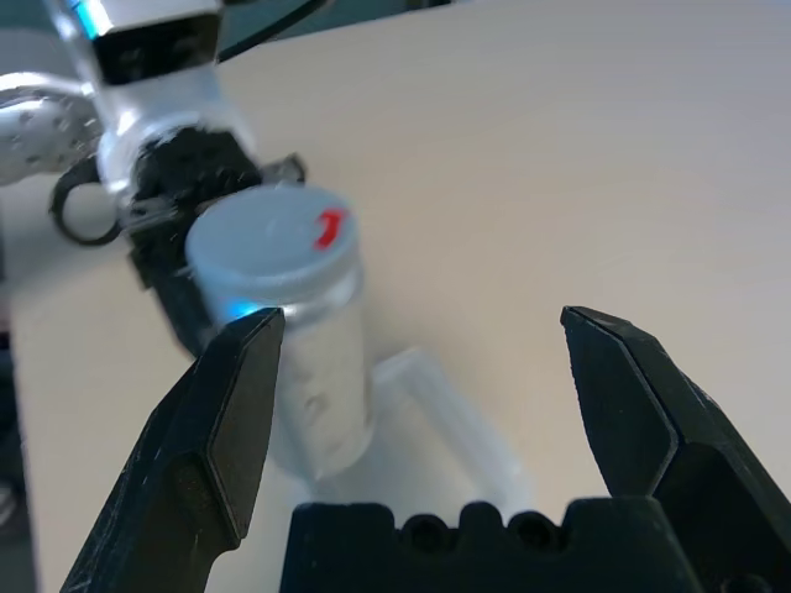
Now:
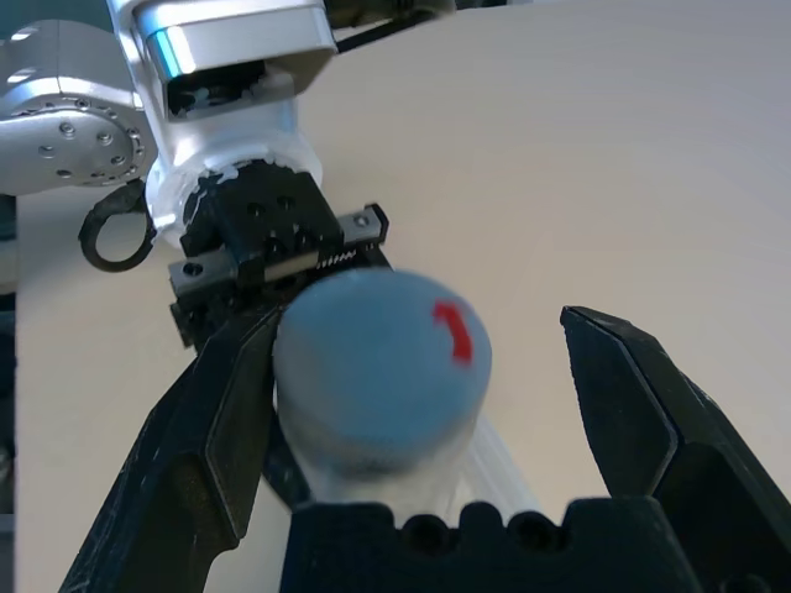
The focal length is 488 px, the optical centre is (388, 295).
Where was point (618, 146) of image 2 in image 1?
[563, 121]
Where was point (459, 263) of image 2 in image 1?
[415, 237]
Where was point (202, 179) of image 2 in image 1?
[144, 145]
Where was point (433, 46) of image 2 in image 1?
[386, 49]
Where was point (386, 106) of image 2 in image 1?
[343, 107]
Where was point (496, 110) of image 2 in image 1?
[447, 100]
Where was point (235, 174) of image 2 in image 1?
[170, 138]
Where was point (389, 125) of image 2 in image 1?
[347, 123]
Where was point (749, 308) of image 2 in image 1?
[687, 251]
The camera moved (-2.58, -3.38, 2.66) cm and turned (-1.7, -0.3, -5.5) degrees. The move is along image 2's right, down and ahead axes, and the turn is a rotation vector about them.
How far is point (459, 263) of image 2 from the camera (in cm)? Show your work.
Match in image 1: (415, 237)
Lens distortion: small
Without the rotation = (415, 237) rotated by (1.7, 0.3, 5.5) degrees = (424, 225)
Shift in y = 225 − 263 = -38 px
Pixels from centre = 225 − 295 = -70 px
Depth = (focal length × move down − pixels from centre × move ahead) / shift = (488 × (-3.38) − (-70) × 2.66) / (-38) = (-1649.44 − (-186.2)) / (-38) = -1463.24 / (-38) = 38.5 cm
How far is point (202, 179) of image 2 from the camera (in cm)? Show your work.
Match in image 1: (144, 145)
Lens distortion: small
Without the rotation = (144, 145) rotated by (1.7, 0.3, 5.5) degrees = (161, 107)
Shift in y = 107 − 179 = -72 px
Pixels from centre = 107 − 295 = -188 px
Depth = (focal length × move down − pixels from centre × move ahead) / shift = (488 × (-3.38) − (-188) × 2.66) / (-72) = (-1649.44 − (-500.08)) / (-72) = -1149.36 / (-72) = 16.0 cm
